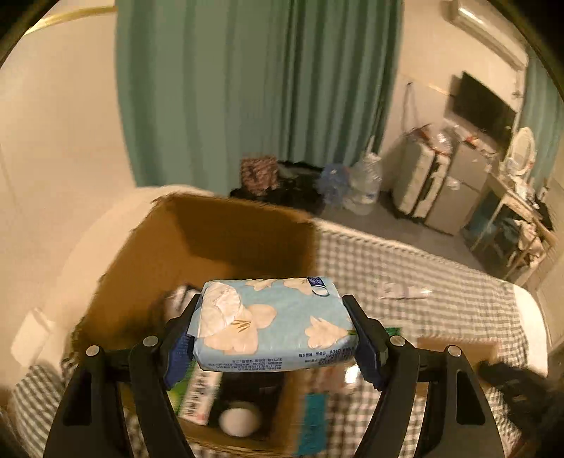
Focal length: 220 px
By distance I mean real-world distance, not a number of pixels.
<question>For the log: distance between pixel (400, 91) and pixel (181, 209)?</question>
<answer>approx. 1.89 meters</answer>
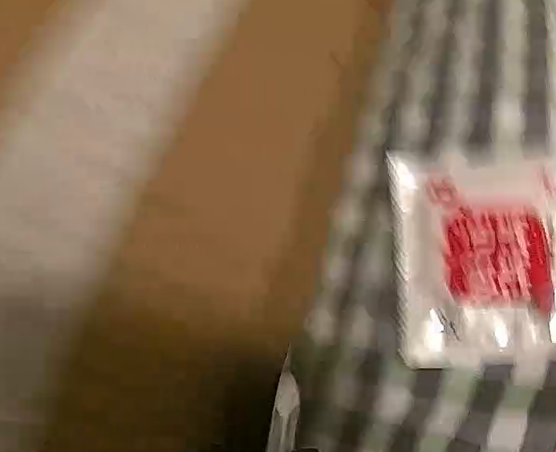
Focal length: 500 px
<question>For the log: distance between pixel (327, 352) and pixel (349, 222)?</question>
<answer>approx. 0.04 meters</answer>
